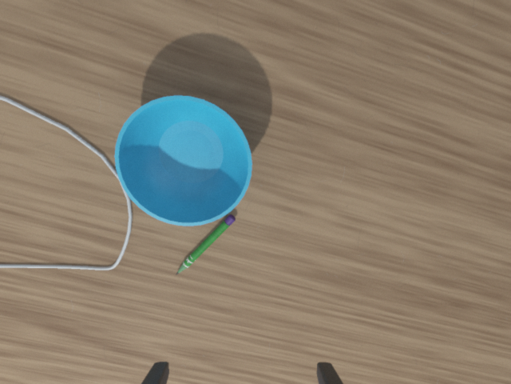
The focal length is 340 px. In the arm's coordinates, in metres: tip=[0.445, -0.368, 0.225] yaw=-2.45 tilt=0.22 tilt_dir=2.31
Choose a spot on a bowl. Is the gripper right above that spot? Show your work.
Bowl: pixel (183, 160)
Spot straight below the gripper: (244, 182)
Offset right in the image: about -0.055 m
Offset up in the image: about 0.021 m
Image right, in the arm's axes = (cos(yaw), sin(yaw)) = (cos(-2.45), sin(-2.45)) = (-0.770, -0.638)
Image up, in the arm's axes = (-sin(yaw), cos(yaw)) = (0.638, -0.770)
Move = offset right * image right + offset up * image up = -0.055 * (-0.770, -0.638) + 0.021 * (0.638, -0.770) = (0.056, 0.019) m
Goal = tip + move = (0.445, -0.368) + (0.056, 0.019) = (0.501, -0.349) m
Distance to move = sqrt(0.056^2 + 0.019^2) = 0.059 m
Lined up (within 0.02 m)? 0.059 >= 0.02, so no
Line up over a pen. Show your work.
Pen: pixel (207, 242)
Spot straight below the gripper: (244, 182)
Offset right in the image: about -0.036 m
Offset up in the image: about -0.060 m
Image right, in the arm's axes = (cos(yaw), sin(yaw)) = (cos(-2.45), sin(-2.45)) = (-0.770, -0.638)
Image up, in the arm's axes = (-sin(yaw), cos(yaw)) = (0.638, -0.770)
Move = offset right * image right + offset up * image up = -0.036 * (-0.770, -0.638) + (-0.060) * (0.638, -0.770) = (-0.011, 0.069) m
Goal = tip + move = (0.445, -0.368) + (-0.011, 0.069) = (0.434, -0.299) m
Distance to move = sqrt((-0.011)^2 + 0.069^2) = 0.070 m
Already lined up (within 0.02 m)? 0.070 >= 0.02, so no
